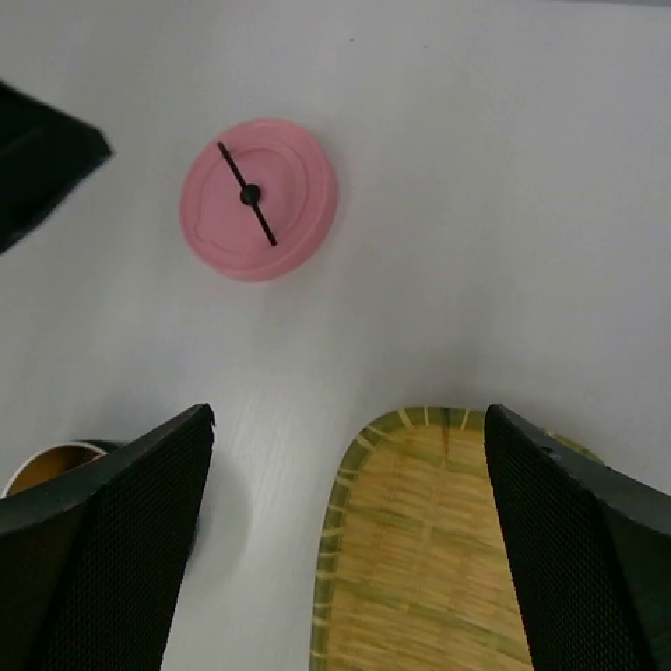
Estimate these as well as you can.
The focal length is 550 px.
left or right for the woven tray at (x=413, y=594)
right

How much distance separates the camera from the woven tray? Give it in centimeters. No need to be exact.
33 cm

